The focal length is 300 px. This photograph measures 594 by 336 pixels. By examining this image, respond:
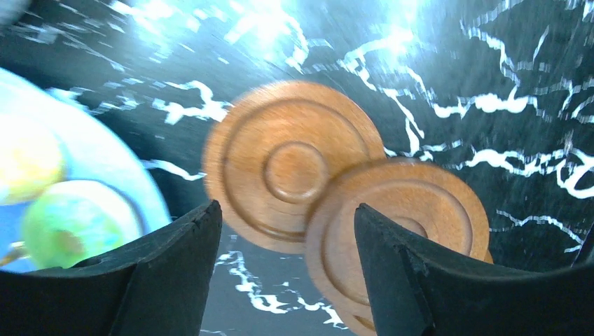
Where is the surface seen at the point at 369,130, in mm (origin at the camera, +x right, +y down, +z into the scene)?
(44, -23, 172)

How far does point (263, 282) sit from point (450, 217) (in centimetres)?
13.4

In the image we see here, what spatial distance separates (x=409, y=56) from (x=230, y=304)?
0.210m

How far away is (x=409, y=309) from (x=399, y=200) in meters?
0.100

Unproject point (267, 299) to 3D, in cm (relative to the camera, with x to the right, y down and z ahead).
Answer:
(-1.8, 9.6, 22.7)

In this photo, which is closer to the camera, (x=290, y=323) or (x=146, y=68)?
(x=146, y=68)

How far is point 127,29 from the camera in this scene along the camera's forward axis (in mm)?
170

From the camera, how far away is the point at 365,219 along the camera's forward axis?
0.416ft

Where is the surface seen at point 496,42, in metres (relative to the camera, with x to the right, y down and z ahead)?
(0.113, -0.070, 0.164)

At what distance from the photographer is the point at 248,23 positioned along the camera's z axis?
0.547 ft

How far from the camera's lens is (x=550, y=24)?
0.160 m

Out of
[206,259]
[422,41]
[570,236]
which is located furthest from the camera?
[570,236]

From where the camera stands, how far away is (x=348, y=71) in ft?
0.566

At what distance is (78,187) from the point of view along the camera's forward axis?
7.16 inches

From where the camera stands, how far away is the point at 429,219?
0.583 ft

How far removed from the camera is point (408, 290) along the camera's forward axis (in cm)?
8.1

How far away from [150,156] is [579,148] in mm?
265

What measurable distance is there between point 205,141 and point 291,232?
80 millimetres

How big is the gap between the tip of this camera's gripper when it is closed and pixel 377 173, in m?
0.055

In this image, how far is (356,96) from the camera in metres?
0.177

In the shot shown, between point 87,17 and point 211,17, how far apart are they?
7.1 cm

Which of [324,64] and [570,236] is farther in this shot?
[570,236]

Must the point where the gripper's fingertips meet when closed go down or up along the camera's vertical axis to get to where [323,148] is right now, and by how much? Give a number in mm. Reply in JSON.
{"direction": "up", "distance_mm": 31}

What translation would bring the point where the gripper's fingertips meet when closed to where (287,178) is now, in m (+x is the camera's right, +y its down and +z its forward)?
(0.000, -0.013, 0.040)

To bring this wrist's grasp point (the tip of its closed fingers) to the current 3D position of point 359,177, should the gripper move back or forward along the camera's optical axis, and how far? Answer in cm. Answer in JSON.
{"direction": "forward", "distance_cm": 2.0}

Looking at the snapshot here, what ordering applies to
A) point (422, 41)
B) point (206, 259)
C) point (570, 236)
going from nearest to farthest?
point (206, 259), point (422, 41), point (570, 236)

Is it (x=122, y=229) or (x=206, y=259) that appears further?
(x=122, y=229)
